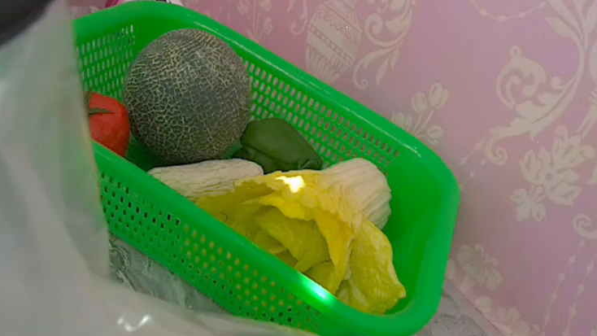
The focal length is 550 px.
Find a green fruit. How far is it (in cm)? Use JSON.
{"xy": [189, 86], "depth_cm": 46.7}
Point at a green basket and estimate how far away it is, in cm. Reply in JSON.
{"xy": [254, 286], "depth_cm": 39.2}
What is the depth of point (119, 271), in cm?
43.4
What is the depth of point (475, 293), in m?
0.577
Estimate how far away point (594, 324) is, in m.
0.499
